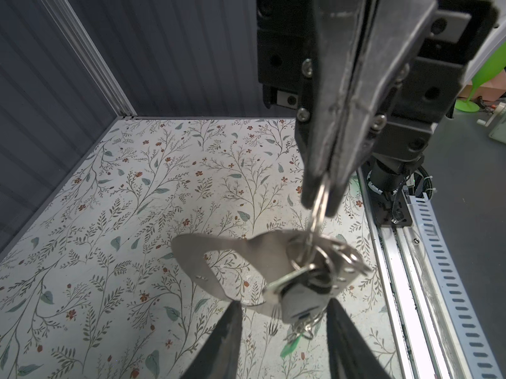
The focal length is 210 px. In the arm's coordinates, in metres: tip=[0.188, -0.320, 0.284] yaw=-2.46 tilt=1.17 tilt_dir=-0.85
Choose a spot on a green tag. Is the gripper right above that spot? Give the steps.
Green tag: at (290, 347)
Spot straight below the gripper: (280, 312)
Offset right in the picture ≈ -0.005 m (as if seen from straight overhead; perspective puts the point's pixel right of the landing spot)
Offset up in the picture ≈ 0.013 m (as if seen from straight overhead; perspective puts the point's pixel below the landing spot)
Picture right, in the arm's axes = (cos(yaw), sin(yaw)) = (cos(-2.46), sin(-2.46)) = (-0.777, -0.630)
Picture up, in the arm's axes = (-sin(yaw), cos(yaw)) = (0.630, -0.777)
Move = offset right × picture right + offset up × picture up = -0.005 × (-0.777, -0.630) + 0.013 × (0.630, -0.777) = (0.012, -0.007) m
Goal = tip + move = (0.188, -0.320) + (0.012, -0.007) = (0.200, -0.327) m
Length of the move = √(0.012² + (-0.007)²) = 0.014 m
Lined up (within 0.02 m)? 0.014 < 0.02, so yes
